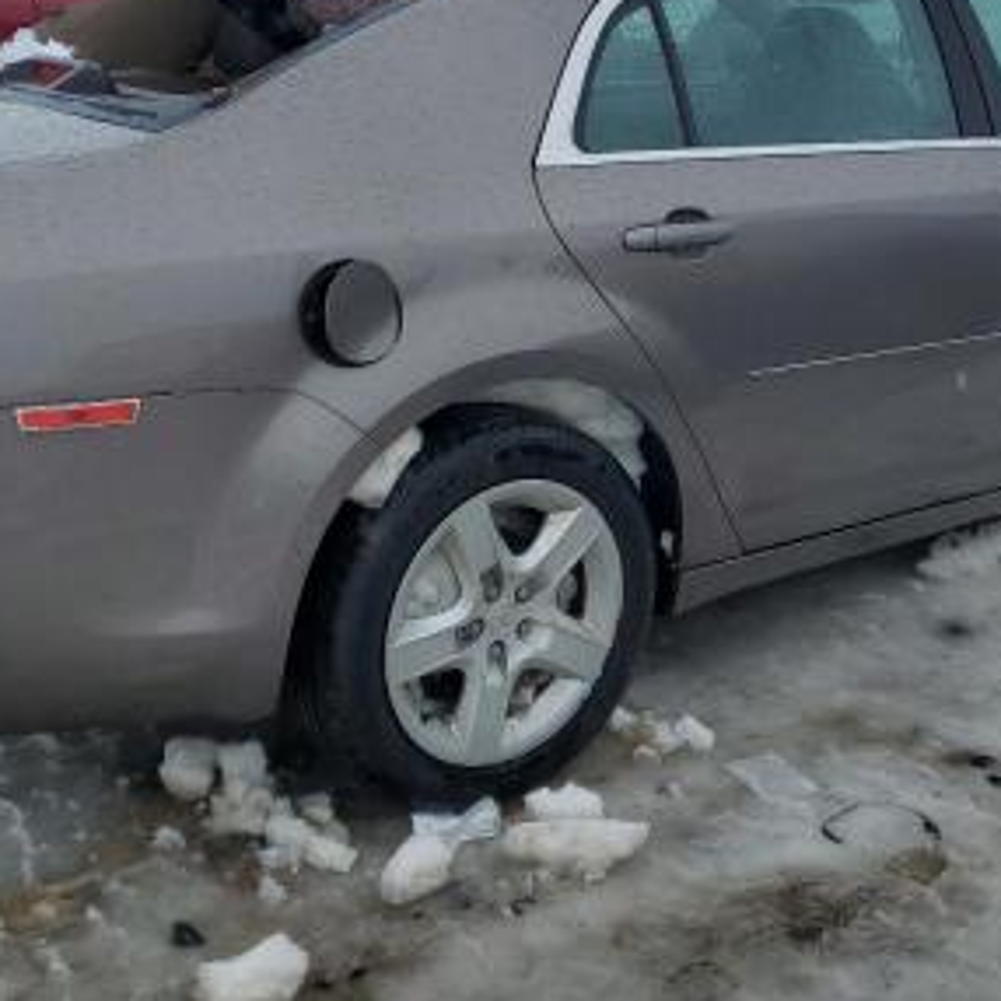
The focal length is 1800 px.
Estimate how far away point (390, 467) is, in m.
2.932
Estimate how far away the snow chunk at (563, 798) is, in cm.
315.6
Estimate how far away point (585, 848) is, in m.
3.027
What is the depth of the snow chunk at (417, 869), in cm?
292.8
